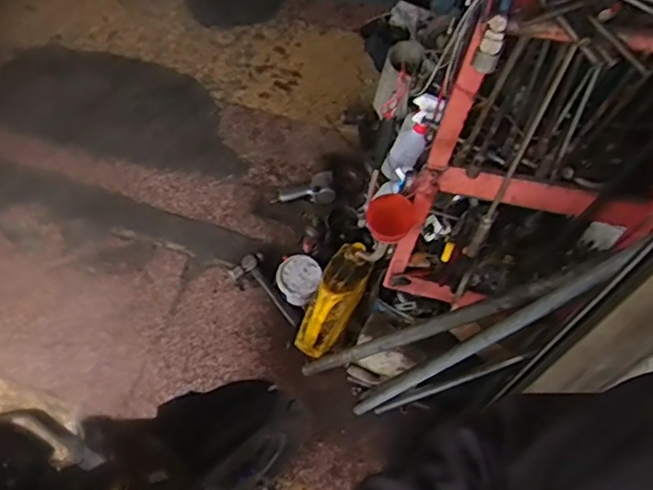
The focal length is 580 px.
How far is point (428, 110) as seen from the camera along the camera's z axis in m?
1.526

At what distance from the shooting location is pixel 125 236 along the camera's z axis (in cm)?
176.3

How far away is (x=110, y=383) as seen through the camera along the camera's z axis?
1.506 m

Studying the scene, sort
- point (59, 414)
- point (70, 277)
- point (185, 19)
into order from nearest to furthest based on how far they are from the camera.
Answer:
point (59, 414), point (70, 277), point (185, 19)

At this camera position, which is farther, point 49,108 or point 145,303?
point 49,108

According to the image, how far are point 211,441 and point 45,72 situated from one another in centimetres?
174.8

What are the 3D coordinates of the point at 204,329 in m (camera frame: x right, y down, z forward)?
(-0.358, 0.246, 1.654)

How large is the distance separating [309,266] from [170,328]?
438mm

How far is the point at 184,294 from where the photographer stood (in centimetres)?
170.3

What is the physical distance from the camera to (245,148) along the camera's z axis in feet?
6.797

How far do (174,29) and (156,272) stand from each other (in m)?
1.274

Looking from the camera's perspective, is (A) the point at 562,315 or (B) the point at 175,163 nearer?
(A) the point at 562,315

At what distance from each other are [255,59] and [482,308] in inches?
67.46

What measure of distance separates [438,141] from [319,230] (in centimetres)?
75.4

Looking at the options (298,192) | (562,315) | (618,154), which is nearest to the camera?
(618,154)

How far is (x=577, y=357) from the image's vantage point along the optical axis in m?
0.924

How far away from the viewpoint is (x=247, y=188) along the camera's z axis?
1.987 m

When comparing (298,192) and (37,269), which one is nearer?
(37,269)

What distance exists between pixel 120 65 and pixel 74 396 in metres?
1.350

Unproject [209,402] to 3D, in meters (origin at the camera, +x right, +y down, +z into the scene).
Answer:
(-0.219, 0.292, 1.046)

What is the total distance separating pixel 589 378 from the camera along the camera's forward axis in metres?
0.936

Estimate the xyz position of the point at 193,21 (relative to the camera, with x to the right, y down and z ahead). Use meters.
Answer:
(-0.588, -0.973, 2.554)

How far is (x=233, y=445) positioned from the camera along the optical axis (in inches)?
40.14
